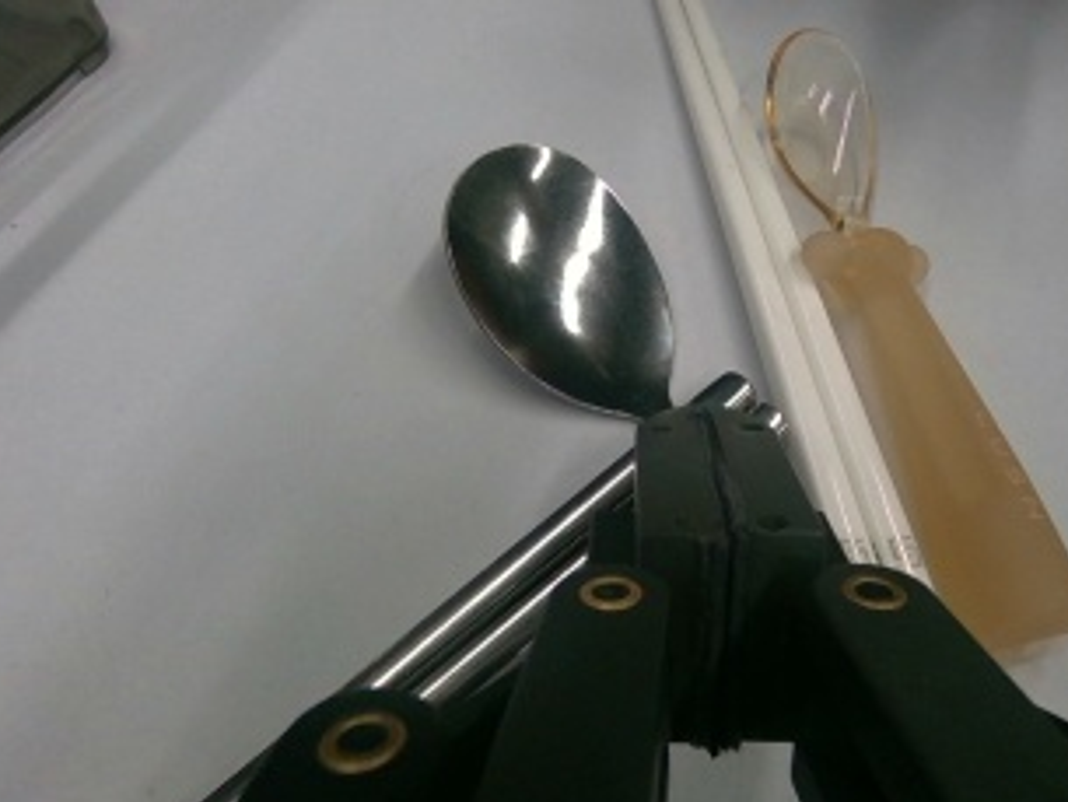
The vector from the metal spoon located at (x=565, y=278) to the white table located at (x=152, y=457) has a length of 2.9 inches.
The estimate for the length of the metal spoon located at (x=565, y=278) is 2.0 inches.
